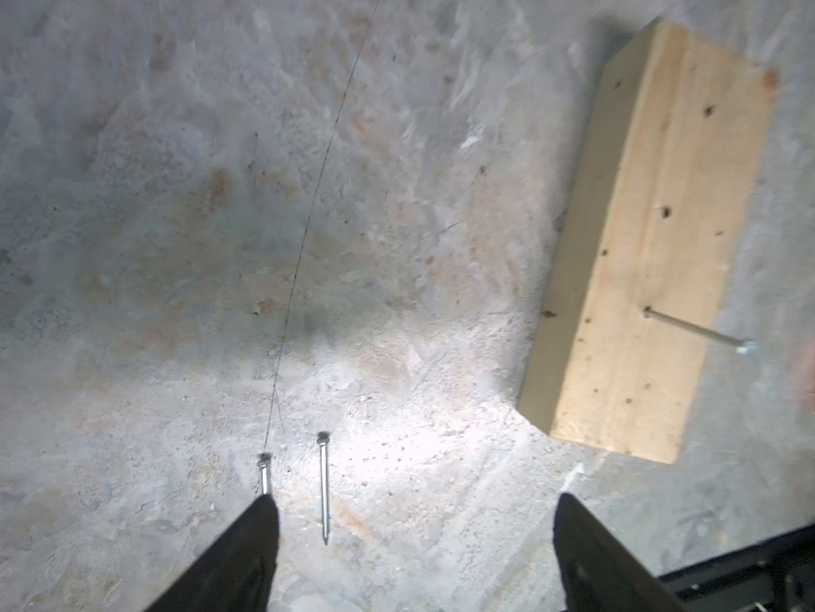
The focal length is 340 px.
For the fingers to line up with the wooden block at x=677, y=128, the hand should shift 132mm right.
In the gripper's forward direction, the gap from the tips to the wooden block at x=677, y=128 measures 130mm.
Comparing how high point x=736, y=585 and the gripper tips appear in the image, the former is lower.
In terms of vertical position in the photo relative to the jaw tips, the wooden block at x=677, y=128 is further up.
